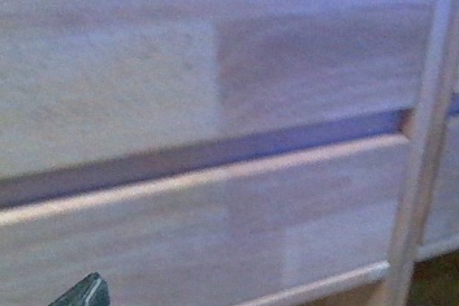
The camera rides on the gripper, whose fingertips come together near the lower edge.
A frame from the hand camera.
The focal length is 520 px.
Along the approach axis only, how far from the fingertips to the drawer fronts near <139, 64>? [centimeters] 22.4cm
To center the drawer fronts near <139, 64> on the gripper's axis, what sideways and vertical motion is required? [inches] left by 3.3in and down by 0.8in
